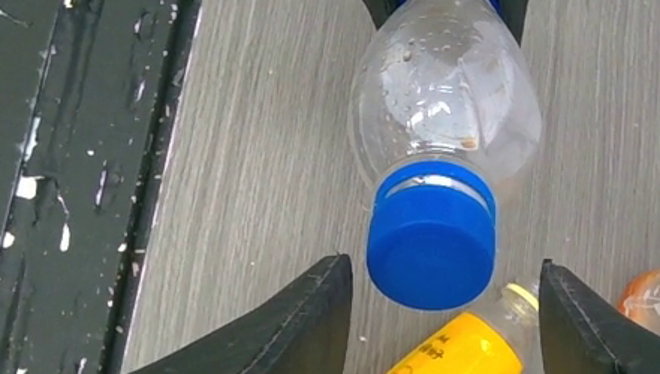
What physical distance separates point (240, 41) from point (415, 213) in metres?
0.290

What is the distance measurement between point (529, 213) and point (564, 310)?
31.0 cm

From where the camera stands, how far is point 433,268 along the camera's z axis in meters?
0.145

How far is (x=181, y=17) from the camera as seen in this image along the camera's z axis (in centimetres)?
40.7

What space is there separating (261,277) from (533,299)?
158 mm

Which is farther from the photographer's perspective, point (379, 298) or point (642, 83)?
point (642, 83)

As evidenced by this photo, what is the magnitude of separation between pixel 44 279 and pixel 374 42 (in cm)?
26.2

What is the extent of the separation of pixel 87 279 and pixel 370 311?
156mm

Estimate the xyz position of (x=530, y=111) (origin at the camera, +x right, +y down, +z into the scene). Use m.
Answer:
(0.059, -0.022, 0.183)

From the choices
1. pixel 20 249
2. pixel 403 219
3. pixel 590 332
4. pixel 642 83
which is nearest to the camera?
pixel 590 332

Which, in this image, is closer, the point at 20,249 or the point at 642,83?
the point at 20,249

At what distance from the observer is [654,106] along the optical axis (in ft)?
1.382

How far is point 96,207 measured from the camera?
38.6 centimetres

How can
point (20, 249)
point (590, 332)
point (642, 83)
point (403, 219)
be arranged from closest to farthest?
point (590, 332) → point (403, 219) → point (20, 249) → point (642, 83)

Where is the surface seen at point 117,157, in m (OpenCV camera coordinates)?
(-0.116, -0.016, 0.391)

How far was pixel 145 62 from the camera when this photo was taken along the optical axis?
0.400 m

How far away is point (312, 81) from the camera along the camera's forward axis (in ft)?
1.333

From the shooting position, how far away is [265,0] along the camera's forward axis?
0.412 metres

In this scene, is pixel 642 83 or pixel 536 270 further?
pixel 642 83

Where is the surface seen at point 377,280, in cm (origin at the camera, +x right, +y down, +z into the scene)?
(1.1, 2.1, 14.9)

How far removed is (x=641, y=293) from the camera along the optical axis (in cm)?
36.2

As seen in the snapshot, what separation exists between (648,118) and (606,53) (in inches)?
2.15

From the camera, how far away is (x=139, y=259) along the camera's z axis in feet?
1.259
